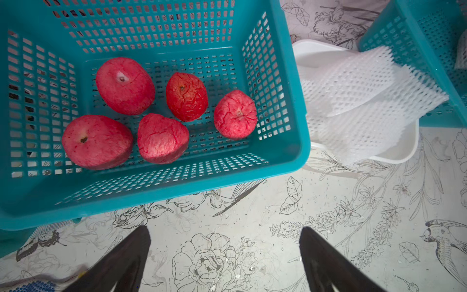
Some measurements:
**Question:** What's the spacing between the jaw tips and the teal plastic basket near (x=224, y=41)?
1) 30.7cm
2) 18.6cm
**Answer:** 1

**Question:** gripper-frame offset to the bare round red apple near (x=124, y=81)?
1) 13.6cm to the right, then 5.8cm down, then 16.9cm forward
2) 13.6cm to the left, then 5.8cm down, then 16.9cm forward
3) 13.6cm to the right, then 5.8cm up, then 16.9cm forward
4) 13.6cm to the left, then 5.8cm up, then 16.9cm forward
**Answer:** 4

